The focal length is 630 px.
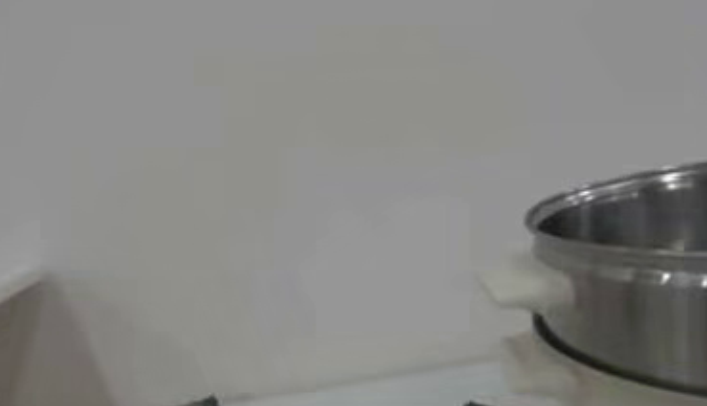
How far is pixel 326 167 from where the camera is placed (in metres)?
0.72

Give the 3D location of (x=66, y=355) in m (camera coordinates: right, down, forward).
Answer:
(-0.354, 0.187, 0.743)

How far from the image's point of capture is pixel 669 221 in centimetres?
52.2

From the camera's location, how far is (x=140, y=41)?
0.70 meters

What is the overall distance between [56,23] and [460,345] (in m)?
0.59

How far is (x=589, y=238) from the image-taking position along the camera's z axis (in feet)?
1.70

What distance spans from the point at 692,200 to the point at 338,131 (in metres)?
0.36

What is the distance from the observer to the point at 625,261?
0.33 metres

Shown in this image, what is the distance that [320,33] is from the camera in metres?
0.70

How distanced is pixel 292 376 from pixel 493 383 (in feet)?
0.77

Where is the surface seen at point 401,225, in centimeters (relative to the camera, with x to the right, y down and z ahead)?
(5.4, 2.6, 72.4)

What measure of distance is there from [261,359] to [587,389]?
1.475ft

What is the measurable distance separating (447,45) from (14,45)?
19.01 inches

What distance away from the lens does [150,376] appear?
744mm

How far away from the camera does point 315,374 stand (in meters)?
0.74

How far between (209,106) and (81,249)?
0.756 ft

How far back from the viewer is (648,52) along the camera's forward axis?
0.69 meters

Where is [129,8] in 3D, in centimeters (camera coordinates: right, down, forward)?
(-24.7, -21.3, 69.9)
